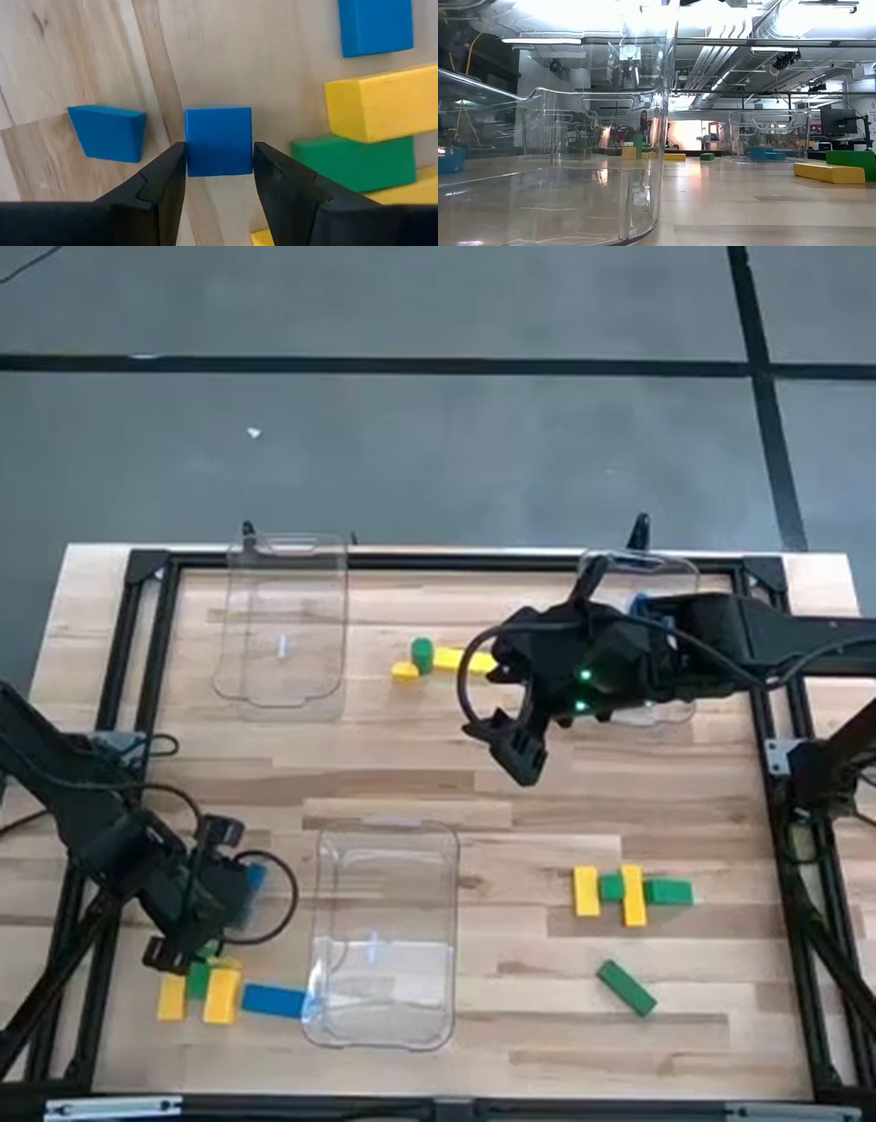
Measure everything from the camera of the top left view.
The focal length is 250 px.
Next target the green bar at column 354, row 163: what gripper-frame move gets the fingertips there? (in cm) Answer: right by 6.9 centimeters / down by 1.2 centimeters / forward by 1.2 centimeters
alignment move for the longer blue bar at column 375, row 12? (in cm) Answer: right by 8.1 centimeters / up by 6.1 centimeters
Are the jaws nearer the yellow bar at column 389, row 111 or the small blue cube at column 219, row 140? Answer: the small blue cube
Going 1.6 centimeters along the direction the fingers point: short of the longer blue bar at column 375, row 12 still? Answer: yep
